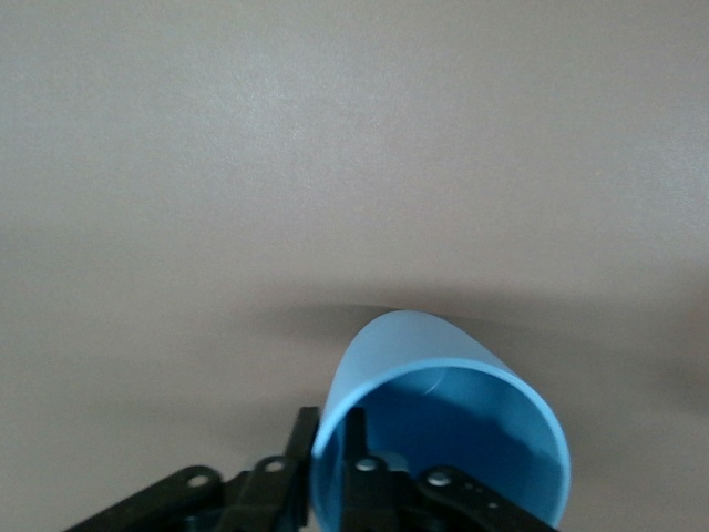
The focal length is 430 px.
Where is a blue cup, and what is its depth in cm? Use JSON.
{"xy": [444, 405], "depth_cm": 21.5}
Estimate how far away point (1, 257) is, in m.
0.230
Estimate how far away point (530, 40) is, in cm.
20.5
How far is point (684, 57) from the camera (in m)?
0.204
